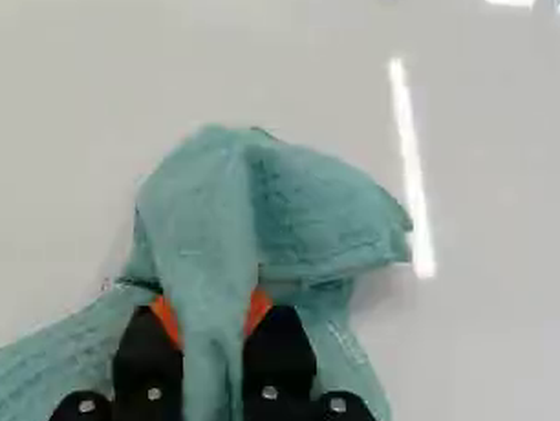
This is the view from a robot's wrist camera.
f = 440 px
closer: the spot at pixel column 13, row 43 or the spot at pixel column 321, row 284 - The spot at pixel column 321, row 284
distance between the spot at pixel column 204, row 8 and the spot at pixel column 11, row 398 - 30.9 cm
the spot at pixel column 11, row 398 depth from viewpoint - 13.5 cm
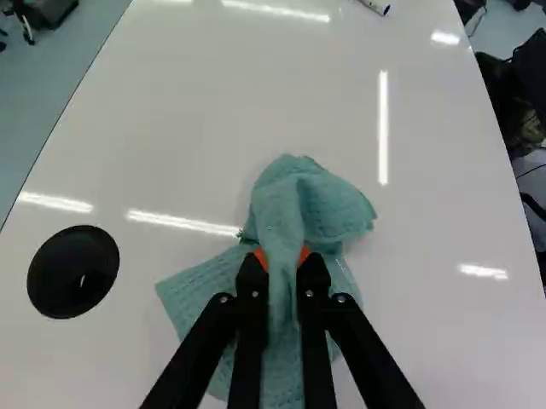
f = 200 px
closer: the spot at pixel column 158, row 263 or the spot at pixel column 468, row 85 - The spot at pixel column 158, row 263
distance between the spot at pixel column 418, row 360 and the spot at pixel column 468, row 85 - 40.2 cm
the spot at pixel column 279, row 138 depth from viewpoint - 25.9 cm
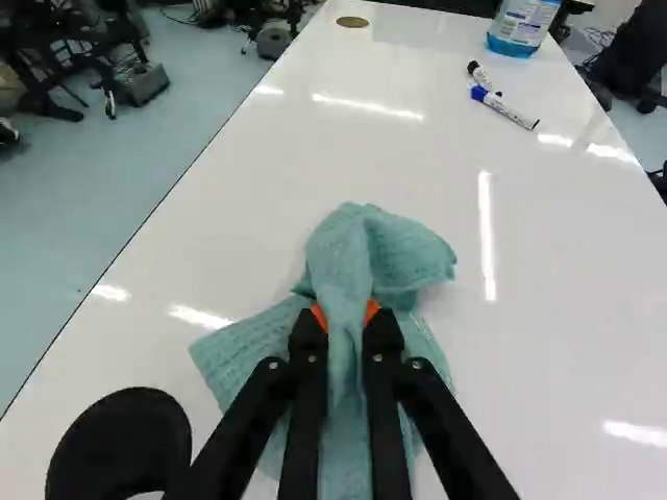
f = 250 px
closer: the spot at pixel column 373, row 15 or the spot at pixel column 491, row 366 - The spot at pixel column 491, row 366
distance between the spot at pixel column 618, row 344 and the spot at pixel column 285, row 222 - 32.4 cm
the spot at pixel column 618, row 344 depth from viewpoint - 20.8 cm
